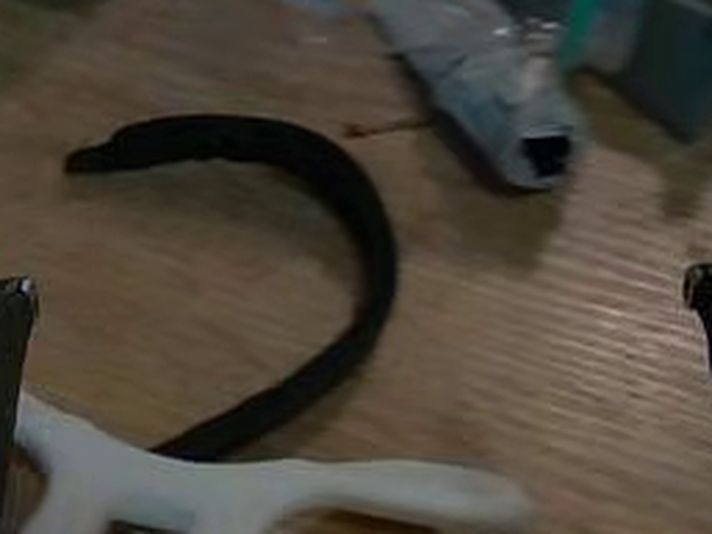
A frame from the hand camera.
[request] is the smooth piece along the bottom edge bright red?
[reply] no, it's whitish
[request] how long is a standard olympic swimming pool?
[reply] 50 metres
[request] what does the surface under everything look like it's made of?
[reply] It looks like wood, or a wood-grain laminate.
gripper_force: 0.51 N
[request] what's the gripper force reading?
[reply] The gripper force reads 0.51 N.
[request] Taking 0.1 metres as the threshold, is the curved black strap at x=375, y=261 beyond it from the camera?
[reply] Yes.
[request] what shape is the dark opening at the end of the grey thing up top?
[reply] roughly square
